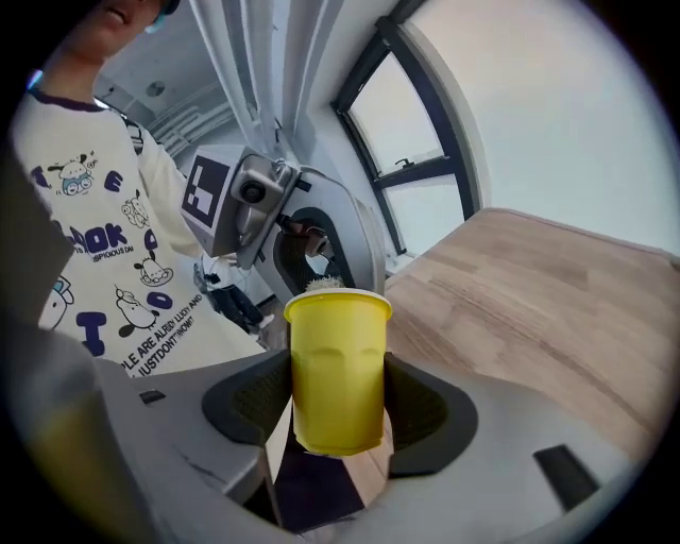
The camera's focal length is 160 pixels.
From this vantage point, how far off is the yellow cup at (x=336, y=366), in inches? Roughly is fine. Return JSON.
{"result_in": 2}
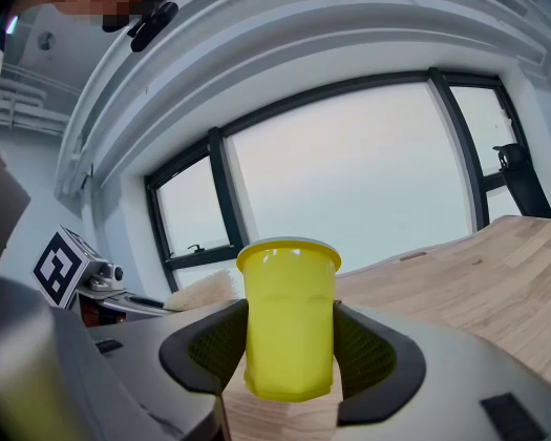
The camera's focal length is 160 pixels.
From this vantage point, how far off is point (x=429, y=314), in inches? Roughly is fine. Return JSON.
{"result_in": 8}
